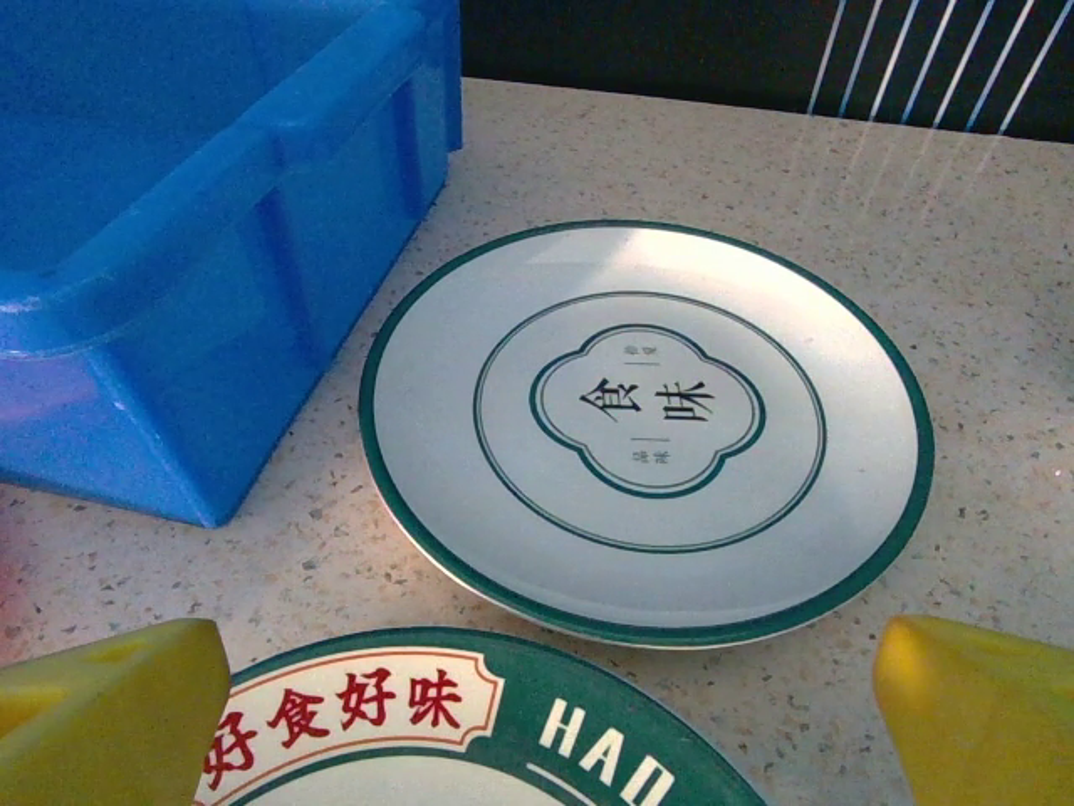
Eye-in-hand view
How wide is the green-rimmed plate located at (643, 432), so I know how far to open the claw? [centimeters]
17.2 centimeters
The green-rimmed plate located at (643, 432) or the plastic bin, farther from camera?
the green-rimmed plate
